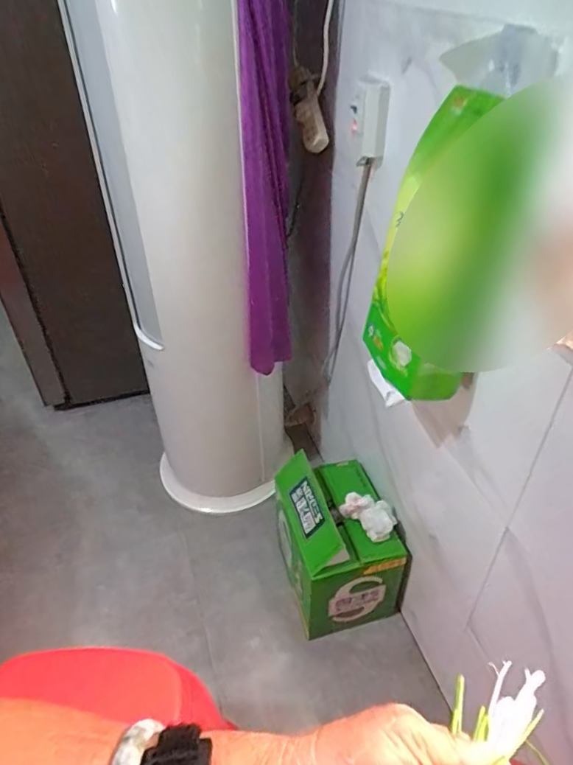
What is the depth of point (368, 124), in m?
0.849
